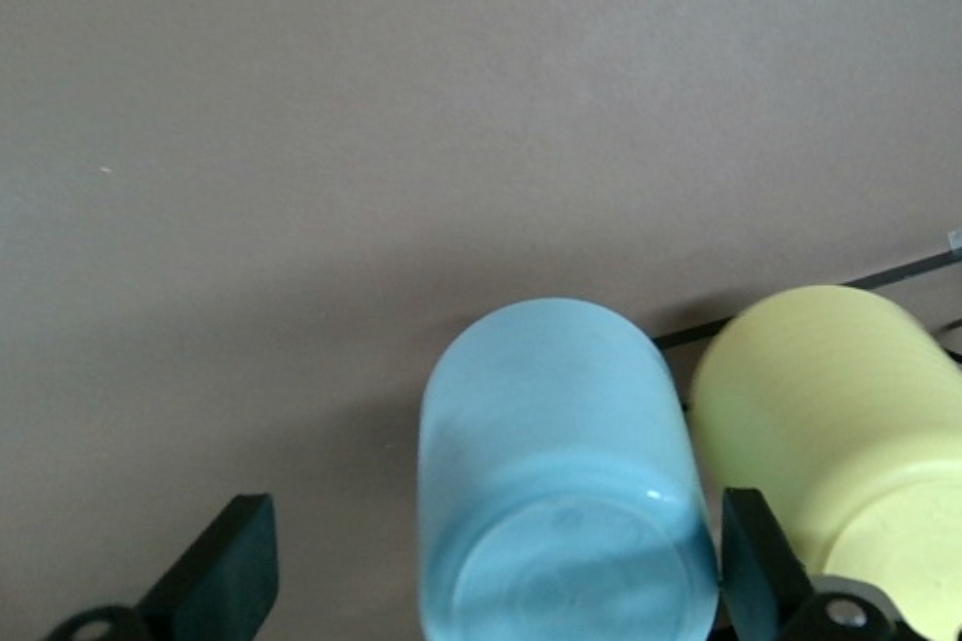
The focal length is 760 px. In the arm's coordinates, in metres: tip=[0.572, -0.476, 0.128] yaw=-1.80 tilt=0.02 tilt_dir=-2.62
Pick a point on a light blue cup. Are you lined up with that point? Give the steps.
Light blue cup: at (568, 566)
Where the gripper would land: (502, 504)
Error right in the image ~ 0.013 m
Error up in the image ~ -0.003 m
Image right, in the arm's axes = (cos(yaw), sin(yaw)) = (cos(-1.80), sin(-1.80)) = (-0.227, -0.974)
Image up, in the arm's axes = (-sin(yaw), cos(yaw)) = (0.974, -0.227)
Move = error right * image right + error up * image up = 0.013 * (-0.227, -0.974) + (-0.003) * (0.974, -0.227) = (-0.006, -0.012) m
Target = tip + move = (0.572, -0.476) + (-0.006, -0.012) = (0.566, -0.488) m
Length of the move = sqrt((-0.006)**2 + (-0.012)**2) = 0.013 m
Lined up (within 0.02 m)? 0.013 < 0.02, so yes
